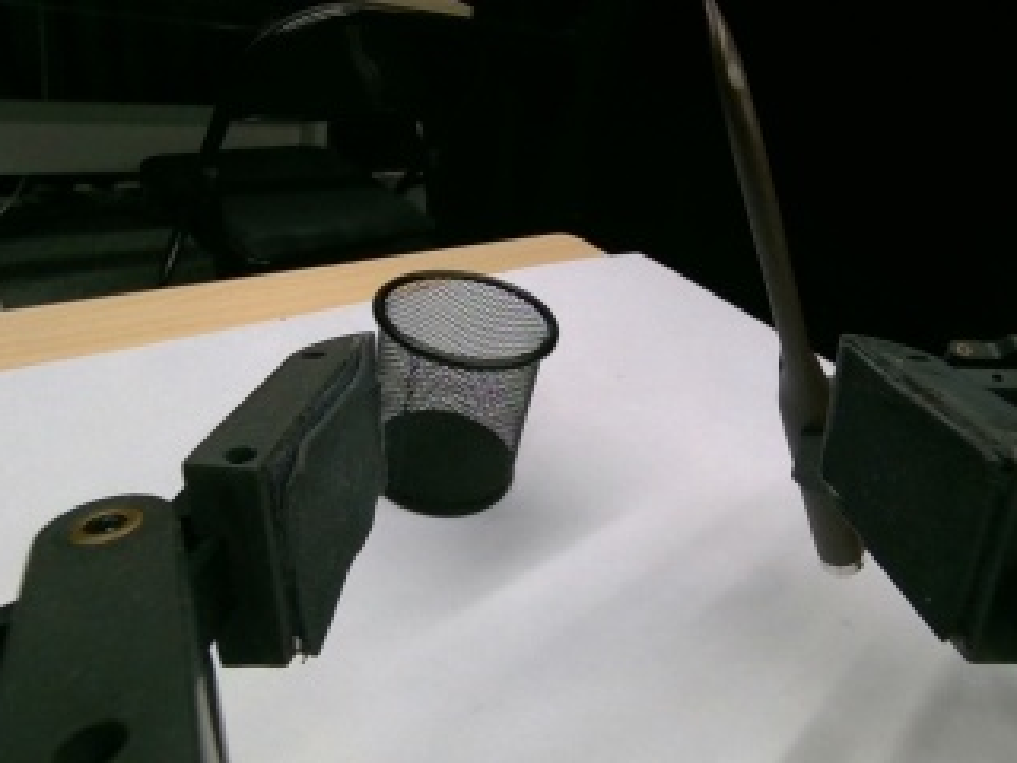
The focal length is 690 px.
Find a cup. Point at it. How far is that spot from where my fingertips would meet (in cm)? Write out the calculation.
Where the fingertips would meet: at (623, 393), depth ≈ 11.2 cm
Cup: at (465, 325), depth ≈ 37.5 cm
Forward = object depth − fingertip depth = 37.5 − 11.2 = 26.3 cm
Right of the fingertips ≈ -6.2 cm
Down from the fingertips ≈ -3.2 cm
Total distance = √(forward² + right² + down²) = √(26.3² + (-6.2)² + (-3.2)²) = 27.2 cm
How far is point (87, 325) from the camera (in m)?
0.45
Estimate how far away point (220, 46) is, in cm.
167.2
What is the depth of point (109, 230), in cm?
179.9
